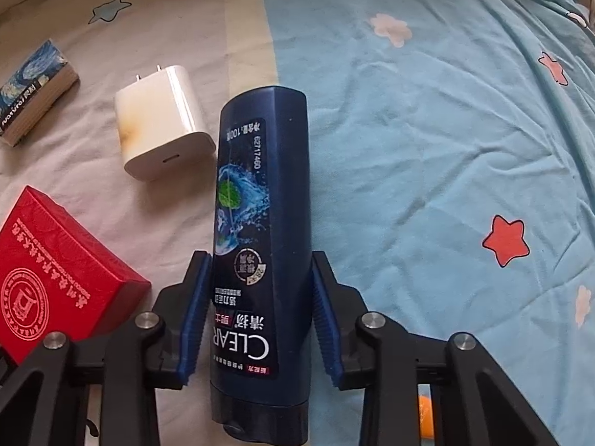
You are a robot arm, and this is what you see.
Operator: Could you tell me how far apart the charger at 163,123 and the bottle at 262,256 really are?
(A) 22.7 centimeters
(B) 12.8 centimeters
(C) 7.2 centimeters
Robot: C
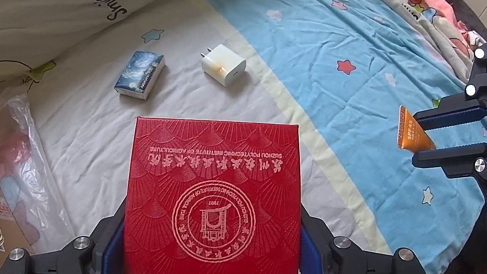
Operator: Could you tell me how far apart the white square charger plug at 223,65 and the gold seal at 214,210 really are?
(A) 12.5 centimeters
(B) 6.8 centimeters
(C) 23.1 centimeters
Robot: C
